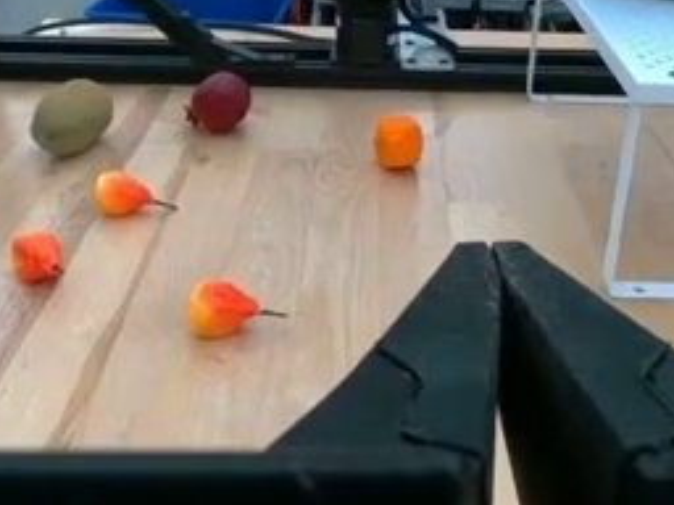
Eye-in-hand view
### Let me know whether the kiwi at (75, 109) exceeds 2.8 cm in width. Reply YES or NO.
YES

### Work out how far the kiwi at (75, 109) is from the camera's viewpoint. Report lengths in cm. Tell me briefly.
The kiwi at (75, 109) has a depth from the camera of 63.5 cm.

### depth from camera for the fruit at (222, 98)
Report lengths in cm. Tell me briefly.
The fruit at (222, 98) sits 67.5 cm from the camera.

